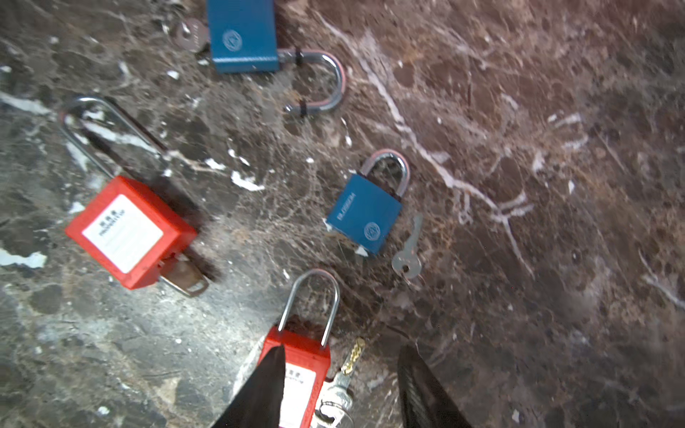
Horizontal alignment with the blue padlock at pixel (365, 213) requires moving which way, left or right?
Right
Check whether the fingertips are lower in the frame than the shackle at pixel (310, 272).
Yep
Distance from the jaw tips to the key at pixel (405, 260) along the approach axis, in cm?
7.0 centimeters
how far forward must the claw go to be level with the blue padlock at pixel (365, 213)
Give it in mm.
71 millimeters
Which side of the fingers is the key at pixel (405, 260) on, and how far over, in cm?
Right by 4.5 centimeters
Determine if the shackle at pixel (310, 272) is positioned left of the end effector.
Yep
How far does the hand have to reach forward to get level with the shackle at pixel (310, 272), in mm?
53 millimeters
